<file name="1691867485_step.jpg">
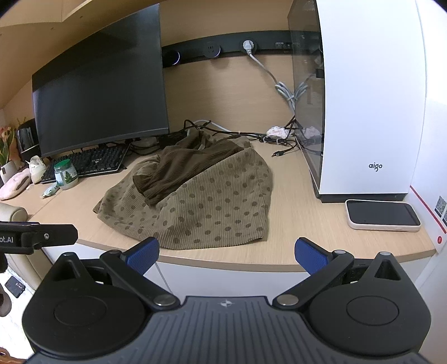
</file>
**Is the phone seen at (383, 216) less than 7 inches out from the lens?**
Nope.

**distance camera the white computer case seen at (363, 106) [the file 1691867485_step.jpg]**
Approximately 9.6 inches.

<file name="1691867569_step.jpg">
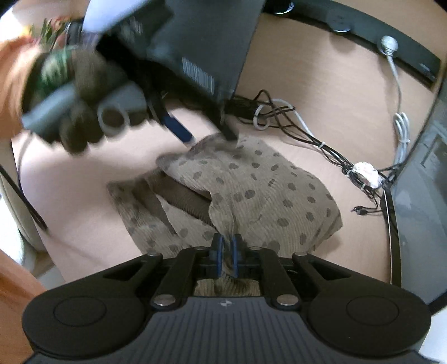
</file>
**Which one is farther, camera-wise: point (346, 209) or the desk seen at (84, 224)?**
Point (346, 209).

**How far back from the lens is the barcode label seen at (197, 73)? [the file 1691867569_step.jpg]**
Approximately 6.0 inches.

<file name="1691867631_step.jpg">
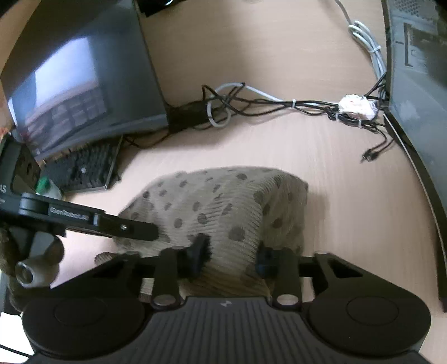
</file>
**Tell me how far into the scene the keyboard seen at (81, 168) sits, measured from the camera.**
Approximately 16.4 inches.

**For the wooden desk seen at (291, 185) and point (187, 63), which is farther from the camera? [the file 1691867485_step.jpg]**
Point (187, 63).

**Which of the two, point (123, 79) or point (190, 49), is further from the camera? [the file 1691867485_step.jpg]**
Point (190, 49).

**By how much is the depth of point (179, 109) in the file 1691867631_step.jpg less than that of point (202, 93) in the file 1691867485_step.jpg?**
8.3 inches.

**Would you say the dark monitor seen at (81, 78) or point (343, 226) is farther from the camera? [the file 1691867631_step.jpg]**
The dark monitor seen at (81, 78).

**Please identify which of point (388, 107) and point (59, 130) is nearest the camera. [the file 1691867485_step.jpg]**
Point (388, 107).

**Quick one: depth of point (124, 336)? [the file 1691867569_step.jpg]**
Approximately 1.5 inches.

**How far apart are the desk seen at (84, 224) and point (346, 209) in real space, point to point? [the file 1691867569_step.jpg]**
Approximately 15.7 inches.

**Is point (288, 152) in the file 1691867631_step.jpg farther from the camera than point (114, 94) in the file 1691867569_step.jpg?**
Yep.

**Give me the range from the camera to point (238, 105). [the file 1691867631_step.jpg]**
Approximately 17.3 inches.

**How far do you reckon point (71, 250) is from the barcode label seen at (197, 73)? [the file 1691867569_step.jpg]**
Approximately 8.4 inches.

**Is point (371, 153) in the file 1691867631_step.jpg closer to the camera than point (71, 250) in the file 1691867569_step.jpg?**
Nope.

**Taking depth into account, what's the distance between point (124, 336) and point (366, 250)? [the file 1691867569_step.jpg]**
Approximately 13.0 inches.

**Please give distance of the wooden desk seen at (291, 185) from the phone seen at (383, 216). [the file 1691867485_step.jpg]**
Approximately 7.7 inches.

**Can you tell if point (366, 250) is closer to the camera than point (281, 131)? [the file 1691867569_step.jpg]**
Yep.

